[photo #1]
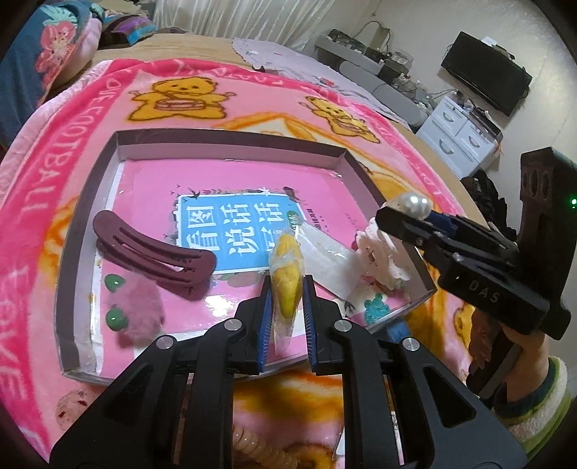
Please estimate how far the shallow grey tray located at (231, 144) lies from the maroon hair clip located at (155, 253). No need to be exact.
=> 15 cm
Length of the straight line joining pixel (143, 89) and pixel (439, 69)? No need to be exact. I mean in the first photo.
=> 230 cm
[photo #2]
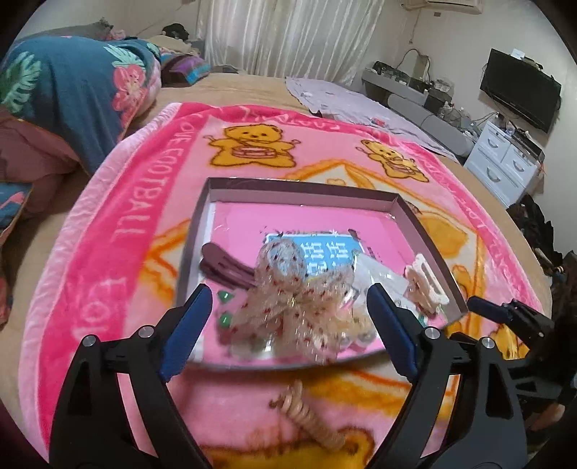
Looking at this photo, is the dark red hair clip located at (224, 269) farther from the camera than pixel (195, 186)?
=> No
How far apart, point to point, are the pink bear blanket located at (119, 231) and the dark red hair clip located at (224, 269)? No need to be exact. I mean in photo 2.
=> 16 cm
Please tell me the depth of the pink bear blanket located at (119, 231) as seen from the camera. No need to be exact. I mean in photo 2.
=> 23 cm
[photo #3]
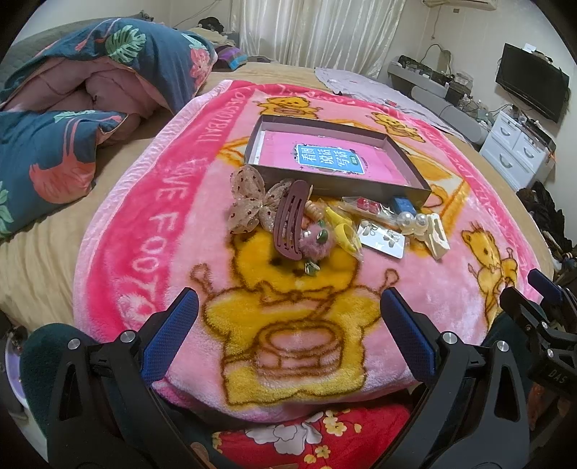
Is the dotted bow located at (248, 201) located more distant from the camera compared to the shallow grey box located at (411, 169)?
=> No
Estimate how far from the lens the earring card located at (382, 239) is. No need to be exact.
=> 26 cm
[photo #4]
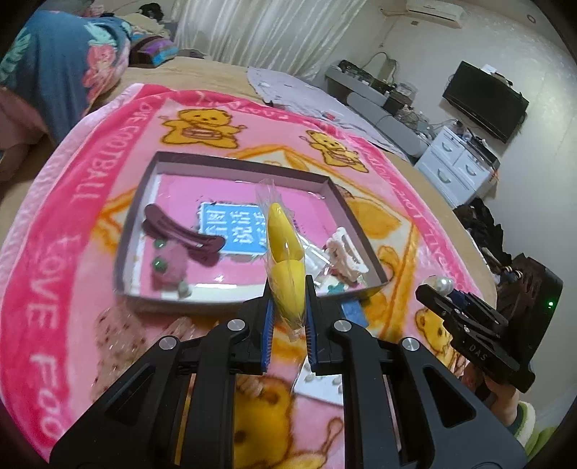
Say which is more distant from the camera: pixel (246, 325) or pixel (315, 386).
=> Pixel (315, 386)
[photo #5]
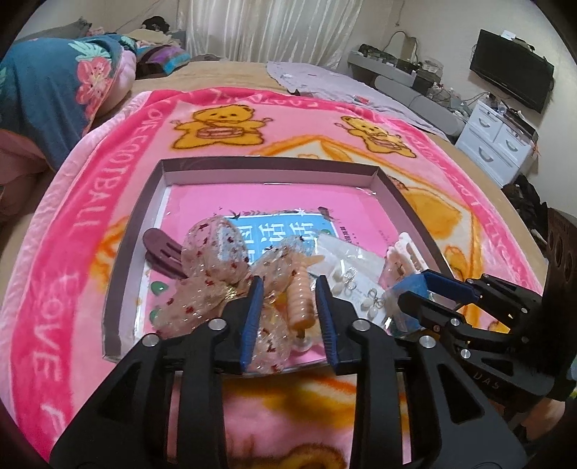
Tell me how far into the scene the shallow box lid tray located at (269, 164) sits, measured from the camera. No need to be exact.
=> 27 cm
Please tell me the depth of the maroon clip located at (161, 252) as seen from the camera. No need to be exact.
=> 17 cm
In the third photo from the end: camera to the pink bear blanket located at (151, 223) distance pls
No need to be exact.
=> 25 cm
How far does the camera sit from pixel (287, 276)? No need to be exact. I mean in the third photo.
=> 22 cm
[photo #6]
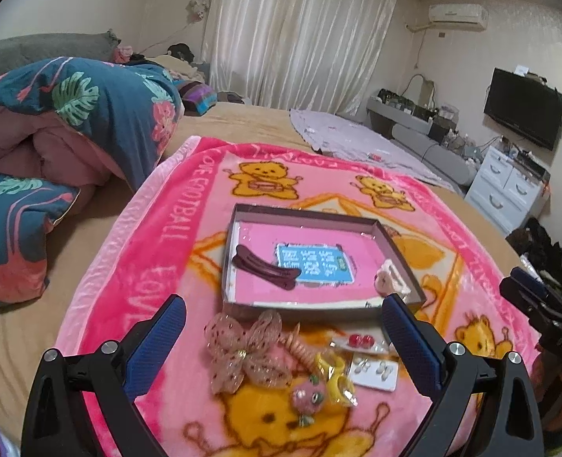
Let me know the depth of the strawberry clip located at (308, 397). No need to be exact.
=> 19 cm
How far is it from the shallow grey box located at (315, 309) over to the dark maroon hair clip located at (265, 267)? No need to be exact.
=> 11 cm
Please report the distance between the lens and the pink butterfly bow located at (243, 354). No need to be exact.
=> 23 cm
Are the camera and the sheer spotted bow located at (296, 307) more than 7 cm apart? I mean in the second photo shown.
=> Yes
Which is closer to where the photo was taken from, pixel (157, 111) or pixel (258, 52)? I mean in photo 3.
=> Pixel (157, 111)
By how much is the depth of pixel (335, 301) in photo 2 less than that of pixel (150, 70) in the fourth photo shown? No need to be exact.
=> 52 cm
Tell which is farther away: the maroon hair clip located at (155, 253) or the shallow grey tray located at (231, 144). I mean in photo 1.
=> The shallow grey tray
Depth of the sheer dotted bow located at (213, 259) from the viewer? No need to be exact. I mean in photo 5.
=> 14 cm
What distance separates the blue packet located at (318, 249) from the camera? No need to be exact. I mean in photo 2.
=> 26 cm
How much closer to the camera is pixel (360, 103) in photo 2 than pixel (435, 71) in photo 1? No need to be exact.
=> 25 cm
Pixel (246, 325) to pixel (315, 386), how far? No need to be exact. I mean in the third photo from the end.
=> 15 cm
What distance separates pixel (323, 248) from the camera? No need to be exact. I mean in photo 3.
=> 22 cm
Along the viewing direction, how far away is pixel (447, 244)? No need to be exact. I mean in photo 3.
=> 25 cm
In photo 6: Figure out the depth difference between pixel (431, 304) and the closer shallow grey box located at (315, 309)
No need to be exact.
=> 9 cm
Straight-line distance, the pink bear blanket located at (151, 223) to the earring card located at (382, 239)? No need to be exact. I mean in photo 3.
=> 29 cm
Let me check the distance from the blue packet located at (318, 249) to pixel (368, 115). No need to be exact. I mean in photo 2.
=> 82 cm
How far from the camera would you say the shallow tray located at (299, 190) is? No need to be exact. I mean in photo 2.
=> 31 cm
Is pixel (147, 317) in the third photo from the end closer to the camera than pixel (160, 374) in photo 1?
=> No
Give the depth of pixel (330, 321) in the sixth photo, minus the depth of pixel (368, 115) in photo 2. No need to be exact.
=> -52 cm
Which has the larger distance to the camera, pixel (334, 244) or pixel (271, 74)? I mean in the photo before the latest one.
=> Pixel (271, 74)
